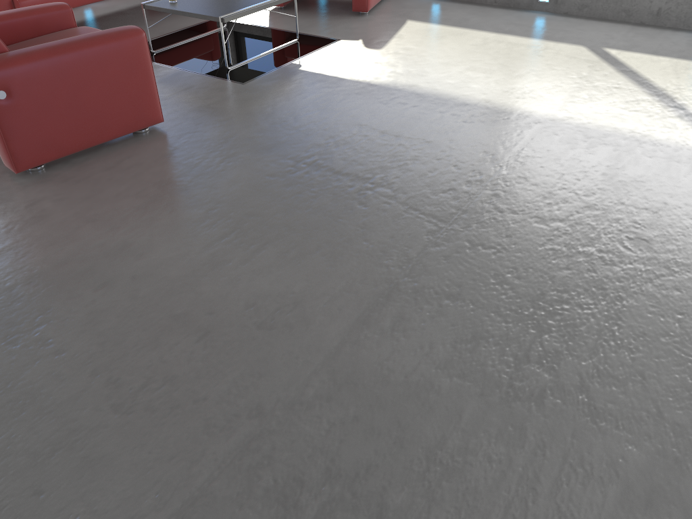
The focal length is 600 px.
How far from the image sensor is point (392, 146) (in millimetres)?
3854

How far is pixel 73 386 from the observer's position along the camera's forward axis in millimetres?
2238

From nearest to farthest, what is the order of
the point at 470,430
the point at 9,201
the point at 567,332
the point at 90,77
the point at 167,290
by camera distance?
the point at 470,430
the point at 567,332
the point at 167,290
the point at 9,201
the point at 90,77

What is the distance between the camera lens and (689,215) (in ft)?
10.3

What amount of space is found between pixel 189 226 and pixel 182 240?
0.43ft

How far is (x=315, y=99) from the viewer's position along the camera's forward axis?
4.54m

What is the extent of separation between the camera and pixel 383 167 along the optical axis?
3613 mm

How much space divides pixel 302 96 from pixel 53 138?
180 centimetres

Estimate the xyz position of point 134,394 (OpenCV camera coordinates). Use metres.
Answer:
(-0.78, 0.50, 2.20)

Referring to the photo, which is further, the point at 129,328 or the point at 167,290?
the point at 167,290

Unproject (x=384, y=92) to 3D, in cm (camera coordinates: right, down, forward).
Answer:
(30, -129, 463)

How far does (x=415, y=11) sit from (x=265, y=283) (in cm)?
494

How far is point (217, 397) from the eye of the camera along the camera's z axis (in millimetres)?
2183

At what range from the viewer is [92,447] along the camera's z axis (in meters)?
2.02

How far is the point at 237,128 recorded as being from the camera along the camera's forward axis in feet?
13.5

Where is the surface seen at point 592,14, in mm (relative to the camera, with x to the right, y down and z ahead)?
(2580, -2559, 6260)

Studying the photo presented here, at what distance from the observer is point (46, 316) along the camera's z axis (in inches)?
101

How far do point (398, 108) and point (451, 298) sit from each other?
2.16 metres

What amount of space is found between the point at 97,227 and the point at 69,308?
656 mm

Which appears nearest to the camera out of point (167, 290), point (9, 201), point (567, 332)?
point (567, 332)

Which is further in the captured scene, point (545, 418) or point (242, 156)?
point (242, 156)

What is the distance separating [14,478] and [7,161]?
7.34ft

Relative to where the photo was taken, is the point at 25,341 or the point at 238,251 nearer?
the point at 25,341
